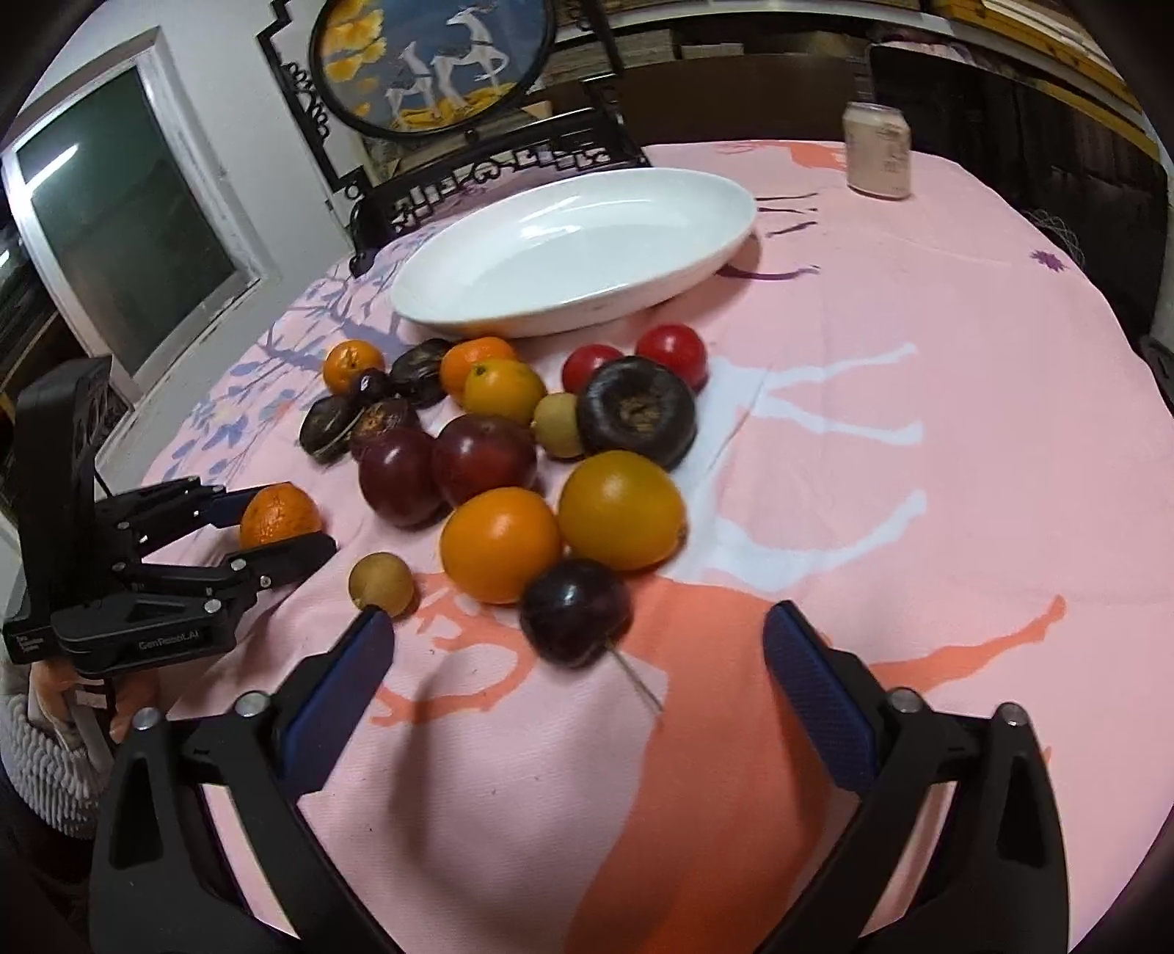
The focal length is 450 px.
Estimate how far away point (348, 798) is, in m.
0.106
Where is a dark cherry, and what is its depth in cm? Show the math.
Pixel: (577, 607)
Opposite edges: (531, 643), (622, 582)
Span in pixels = sqrt((622 - 531)^2 + (643 - 582)^2) = 110 px
Physical span: about 3.0 cm
Distance = focal length * physical span / span in pixels = 450 * 3.0 / 110 = 12.3 cm
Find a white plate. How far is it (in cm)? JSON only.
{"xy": [596, 246], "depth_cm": 29.5}
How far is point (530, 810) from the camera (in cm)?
9.8
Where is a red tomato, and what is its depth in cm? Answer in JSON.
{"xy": [674, 346], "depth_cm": 17.2}
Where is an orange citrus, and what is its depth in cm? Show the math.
Pixel: (499, 538)
Opposite edges: (455, 585), (542, 499)
Span in pixels = sqrt((542 - 455)^2 + (585 - 499)^2) = 122 px
Physical span: about 3.8 cm
Distance = focal length * physical span / span in pixels = 450 * 3.8 / 122 = 14.0 cm
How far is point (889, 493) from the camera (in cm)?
12.7
